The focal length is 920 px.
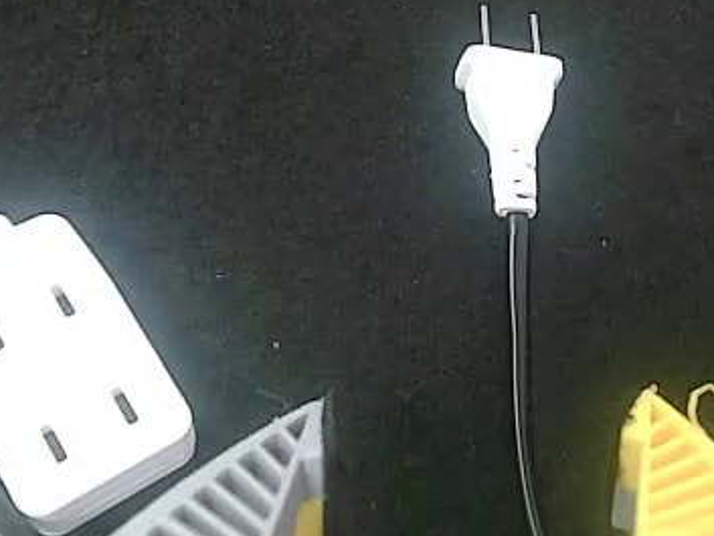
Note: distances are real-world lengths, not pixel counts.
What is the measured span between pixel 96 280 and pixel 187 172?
0.040m

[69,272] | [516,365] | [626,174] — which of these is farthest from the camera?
[626,174]

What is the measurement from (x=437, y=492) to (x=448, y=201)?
6.6cm

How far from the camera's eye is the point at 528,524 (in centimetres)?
18.3

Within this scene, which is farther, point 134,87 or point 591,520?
point 134,87

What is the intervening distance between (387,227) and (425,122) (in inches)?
1.19

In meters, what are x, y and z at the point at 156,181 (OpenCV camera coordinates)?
(-0.043, -0.019, 0.200)

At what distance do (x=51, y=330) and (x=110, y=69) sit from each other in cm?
7.1

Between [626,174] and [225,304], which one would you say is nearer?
[225,304]

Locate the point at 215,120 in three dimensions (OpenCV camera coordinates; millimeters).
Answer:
(-32, -33, 209)

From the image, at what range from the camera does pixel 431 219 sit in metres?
0.207

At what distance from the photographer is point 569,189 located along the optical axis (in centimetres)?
21.6

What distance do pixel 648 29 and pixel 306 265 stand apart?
11.8 centimetres

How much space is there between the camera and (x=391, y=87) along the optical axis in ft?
0.722

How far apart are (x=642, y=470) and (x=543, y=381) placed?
77 mm

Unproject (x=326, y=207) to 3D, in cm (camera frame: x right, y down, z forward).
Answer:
(-0.7, -1.3, 20.4)

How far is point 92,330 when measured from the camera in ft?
0.547

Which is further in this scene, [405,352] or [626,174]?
[626,174]

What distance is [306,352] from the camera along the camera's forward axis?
19.0 cm

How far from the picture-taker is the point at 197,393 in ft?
0.601

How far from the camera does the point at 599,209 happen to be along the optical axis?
21.6 cm

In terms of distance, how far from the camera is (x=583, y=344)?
0.200 metres

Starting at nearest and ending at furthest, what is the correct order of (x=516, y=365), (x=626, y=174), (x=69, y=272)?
(x=69, y=272), (x=516, y=365), (x=626, y=174)
